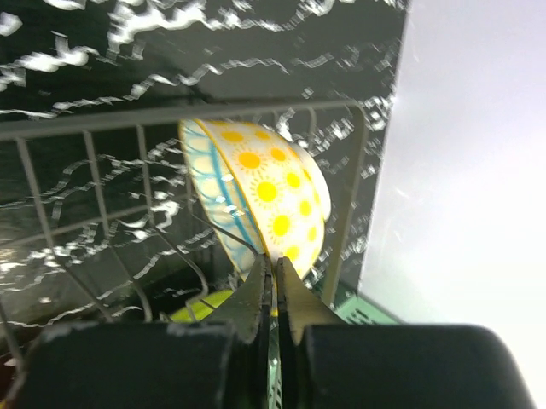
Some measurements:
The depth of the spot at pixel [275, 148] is 15.1 cm.
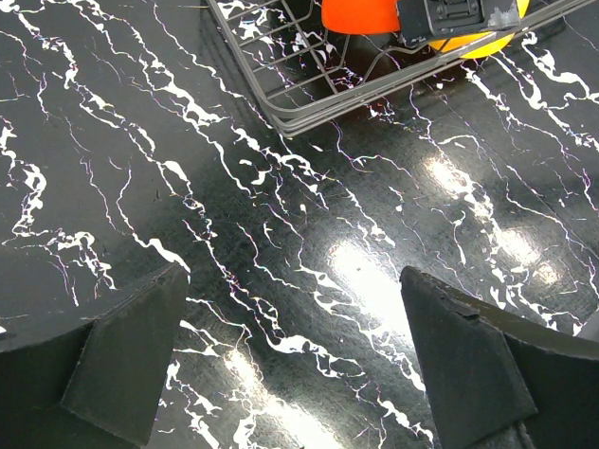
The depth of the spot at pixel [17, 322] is 30.8 cm.
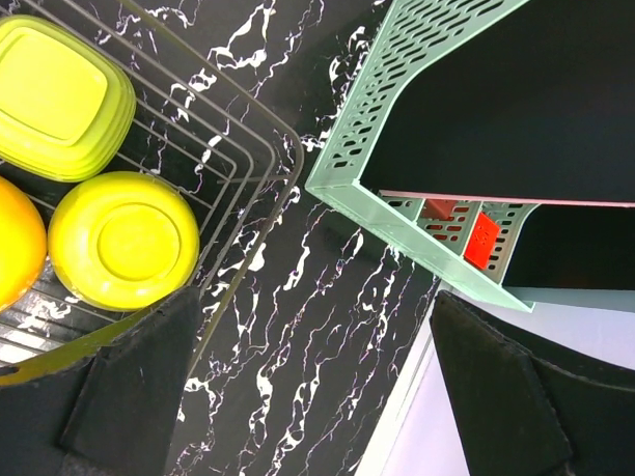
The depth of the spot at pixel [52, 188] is 31.7 cm.
